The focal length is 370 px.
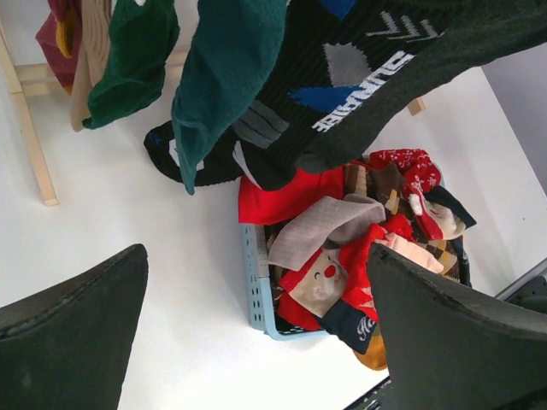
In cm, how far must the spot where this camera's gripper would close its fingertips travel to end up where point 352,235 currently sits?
22.5

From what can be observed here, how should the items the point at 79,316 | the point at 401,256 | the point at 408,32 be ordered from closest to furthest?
the point at 79,316 → the point at 401,256 → the point at 408,32

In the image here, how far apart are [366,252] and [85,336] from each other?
11.00 inches

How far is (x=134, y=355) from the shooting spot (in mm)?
383

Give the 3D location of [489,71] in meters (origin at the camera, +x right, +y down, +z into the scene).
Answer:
(0.488, -0.303, 0.843)

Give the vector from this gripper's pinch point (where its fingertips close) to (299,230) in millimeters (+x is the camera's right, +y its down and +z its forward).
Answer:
(31, 6, 202)

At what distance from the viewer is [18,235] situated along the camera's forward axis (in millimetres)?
367

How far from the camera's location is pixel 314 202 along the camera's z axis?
1.155 ft

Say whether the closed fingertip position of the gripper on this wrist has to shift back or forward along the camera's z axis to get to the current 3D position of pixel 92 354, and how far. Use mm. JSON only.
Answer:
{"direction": "back", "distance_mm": 52}

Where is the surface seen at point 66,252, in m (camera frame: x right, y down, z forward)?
(-0.221, 0.051, 0.382)

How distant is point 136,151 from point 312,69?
32.4cm

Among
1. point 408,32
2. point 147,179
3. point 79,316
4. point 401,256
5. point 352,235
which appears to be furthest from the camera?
point 147,179

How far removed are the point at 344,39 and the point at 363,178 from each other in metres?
0.231

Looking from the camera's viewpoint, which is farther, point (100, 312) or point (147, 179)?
point (147, 179)

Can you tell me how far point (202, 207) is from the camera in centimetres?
46.0

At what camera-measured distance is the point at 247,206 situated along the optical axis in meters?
0.365

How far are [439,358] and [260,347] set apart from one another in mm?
381

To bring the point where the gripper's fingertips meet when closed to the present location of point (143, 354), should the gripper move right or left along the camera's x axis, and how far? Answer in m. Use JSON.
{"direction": "left", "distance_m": 0.133}

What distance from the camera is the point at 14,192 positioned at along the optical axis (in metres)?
0.375

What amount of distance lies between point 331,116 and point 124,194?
29.9 cm

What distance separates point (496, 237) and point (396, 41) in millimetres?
645

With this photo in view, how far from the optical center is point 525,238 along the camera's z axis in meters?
0.715

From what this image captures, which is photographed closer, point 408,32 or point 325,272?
point 408,32

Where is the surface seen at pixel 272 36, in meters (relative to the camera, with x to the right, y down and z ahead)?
(-0.001, -0.063, 0.136)

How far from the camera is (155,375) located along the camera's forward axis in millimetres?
386

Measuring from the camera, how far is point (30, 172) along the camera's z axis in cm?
38.7
